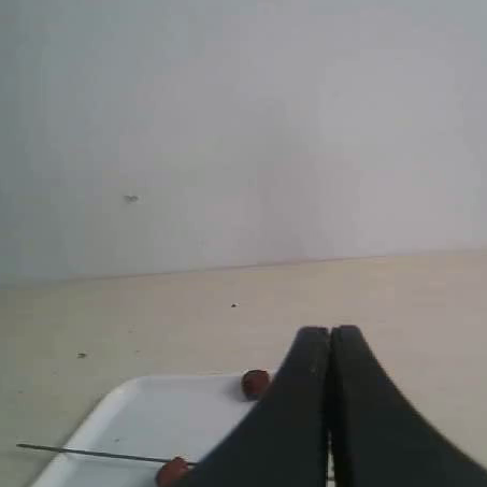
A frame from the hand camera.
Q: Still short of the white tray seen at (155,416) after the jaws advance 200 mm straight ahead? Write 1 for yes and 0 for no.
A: 1
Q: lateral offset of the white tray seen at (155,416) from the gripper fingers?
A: Left: 0.145 m
